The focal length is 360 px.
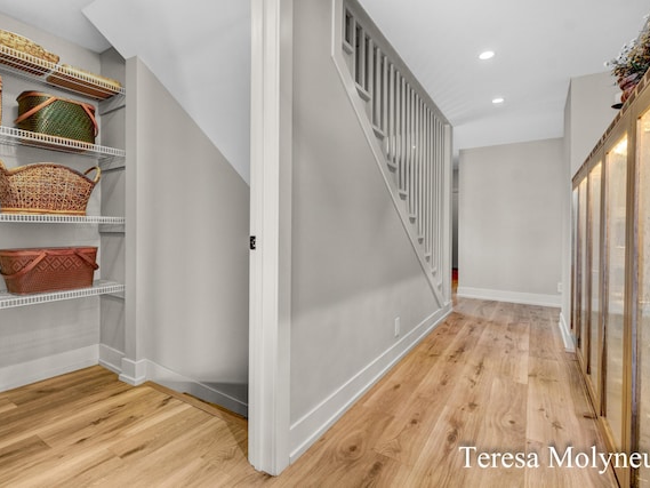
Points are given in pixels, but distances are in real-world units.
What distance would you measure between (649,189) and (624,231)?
325 millimetres

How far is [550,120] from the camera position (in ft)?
13.4

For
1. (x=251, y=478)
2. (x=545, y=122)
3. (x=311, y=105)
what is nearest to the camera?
(x=251, y=478)

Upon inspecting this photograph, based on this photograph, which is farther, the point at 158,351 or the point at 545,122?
the point at 545,122

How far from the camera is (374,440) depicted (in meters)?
1.63

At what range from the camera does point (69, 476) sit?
1.32m

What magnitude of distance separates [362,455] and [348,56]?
2045 millimetres

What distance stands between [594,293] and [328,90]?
169cm

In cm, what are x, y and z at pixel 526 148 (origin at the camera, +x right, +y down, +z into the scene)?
(271, -130, 499)

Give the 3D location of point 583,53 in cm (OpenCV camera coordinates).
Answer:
(182, -135, 263)

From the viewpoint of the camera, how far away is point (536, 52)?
2605mm

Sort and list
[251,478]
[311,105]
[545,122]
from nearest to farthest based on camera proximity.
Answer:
[251,478] → [311,105] → [545,122]

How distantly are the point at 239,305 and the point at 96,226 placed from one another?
1.25 metres

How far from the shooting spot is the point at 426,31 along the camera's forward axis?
7.65ft

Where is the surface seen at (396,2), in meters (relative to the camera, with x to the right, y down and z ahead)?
(0.40, -1.35, 2.04)

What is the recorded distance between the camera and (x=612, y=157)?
1.50 m

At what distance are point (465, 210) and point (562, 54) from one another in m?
2.94

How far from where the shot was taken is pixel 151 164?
2206 millimetres

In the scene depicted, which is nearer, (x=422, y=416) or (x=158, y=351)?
(x=422, y=416)

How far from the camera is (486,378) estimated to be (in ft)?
7.69

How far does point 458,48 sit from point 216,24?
1.68 m

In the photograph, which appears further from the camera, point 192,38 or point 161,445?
point 192,38

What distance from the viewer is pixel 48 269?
76.5 inches
